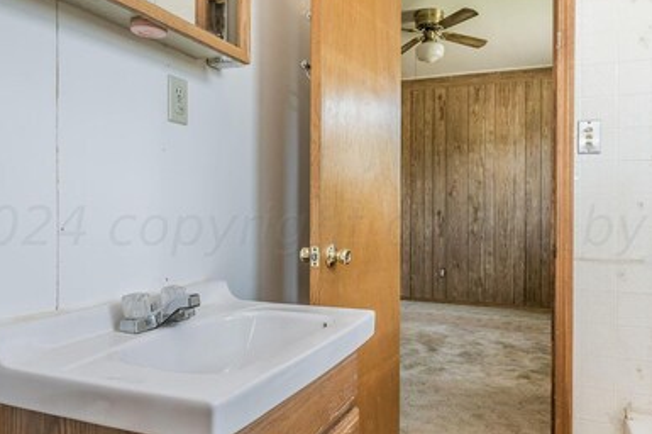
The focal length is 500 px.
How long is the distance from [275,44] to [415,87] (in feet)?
13.9

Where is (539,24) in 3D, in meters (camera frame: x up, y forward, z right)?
(1.56, 4.04, 1.74)

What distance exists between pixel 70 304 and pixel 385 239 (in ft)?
3.85

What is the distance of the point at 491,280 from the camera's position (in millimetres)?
5351

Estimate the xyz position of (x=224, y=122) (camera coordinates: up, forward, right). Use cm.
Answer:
(28, 149, -30)

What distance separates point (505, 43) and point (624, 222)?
3.30 meters

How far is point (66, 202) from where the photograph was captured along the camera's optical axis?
3.29 feet

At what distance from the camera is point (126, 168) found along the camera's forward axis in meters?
1.14

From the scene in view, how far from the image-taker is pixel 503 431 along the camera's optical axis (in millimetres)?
2424

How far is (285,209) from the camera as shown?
180 centimetres

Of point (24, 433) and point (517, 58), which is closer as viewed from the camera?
point (24, 433)

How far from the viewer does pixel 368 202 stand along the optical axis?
1760 mm

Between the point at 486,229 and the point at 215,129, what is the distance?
443 centimetres

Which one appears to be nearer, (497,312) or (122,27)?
(122,27)

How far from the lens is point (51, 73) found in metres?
0.98

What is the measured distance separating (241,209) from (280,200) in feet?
0.78

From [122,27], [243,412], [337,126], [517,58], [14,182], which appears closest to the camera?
[243,412]

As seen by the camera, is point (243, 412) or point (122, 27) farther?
point (122, 27)

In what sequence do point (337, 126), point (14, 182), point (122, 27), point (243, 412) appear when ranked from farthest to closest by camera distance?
point (337, 126)
point (122, 27)
point (14, 182)
point (243, 412)

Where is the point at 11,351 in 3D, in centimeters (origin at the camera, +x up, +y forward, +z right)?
(-22, 82, -52)

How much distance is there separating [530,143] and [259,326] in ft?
15.4

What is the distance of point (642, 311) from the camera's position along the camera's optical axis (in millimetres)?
1676

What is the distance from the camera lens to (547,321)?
4672 millimetres
